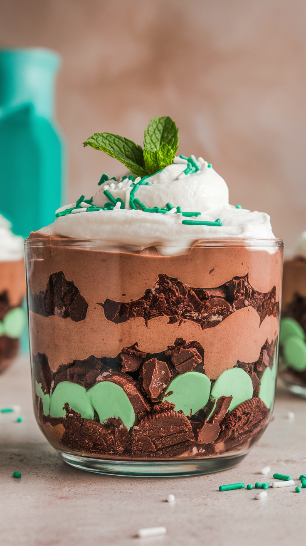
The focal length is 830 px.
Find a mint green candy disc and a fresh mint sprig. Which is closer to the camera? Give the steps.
Mint green candy disc: at (111, 402), depth: about 25.3 cm
Fresh mint sprig: at (134, 152), depth: about 29.9 cm
Depths: 25.3 < 29.9
Closer: mint green candy disc
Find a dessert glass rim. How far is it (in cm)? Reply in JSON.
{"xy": [131, 248], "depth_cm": 25.3}
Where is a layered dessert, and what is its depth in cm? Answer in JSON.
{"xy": [154, 311], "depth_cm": 25.0}
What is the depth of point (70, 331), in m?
0.260
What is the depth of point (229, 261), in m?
0.256
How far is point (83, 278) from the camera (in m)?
0.256
